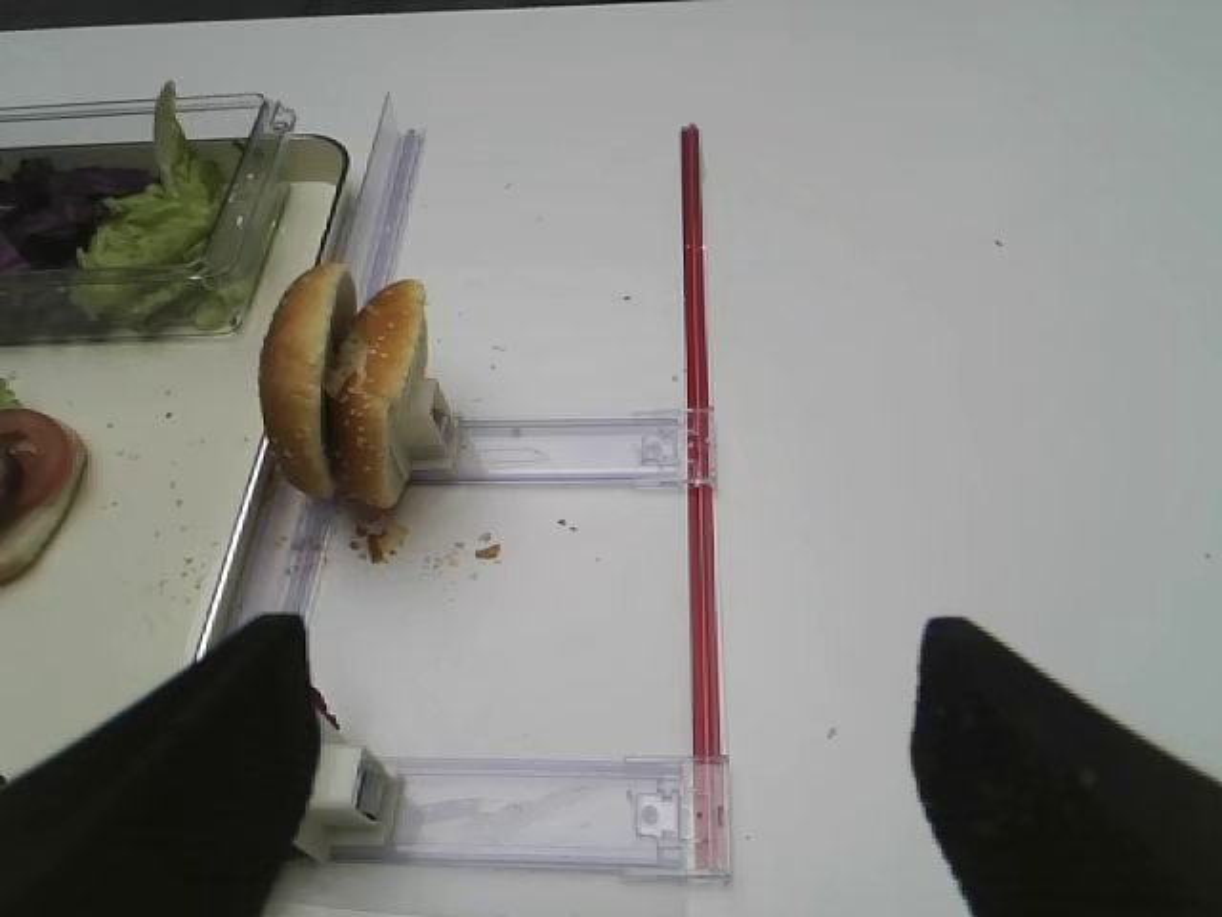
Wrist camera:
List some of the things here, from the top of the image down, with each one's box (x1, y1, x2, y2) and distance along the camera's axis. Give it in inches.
1. green lettuce: [73, 82, 231, 329]; 19.1 in
2. clear plastic container: [0, 94, 296, 344]; 20.1 in
3. red strip: [682, 124, 722, 758]; 14.0 in
4. beige tray: [0, 138, 348, 778]; 15.1 in
5. purple cabbage: [0, 159, 155, 273]; 19.6 in
6. tomato slice: [0, 409, 76, 520]; 15.8 in
7. clear plastic rail: [412, 411, 712, 487]; 16.3 in
8. clear plastic rail: [330, 758, 729, 881]; 12.7 in

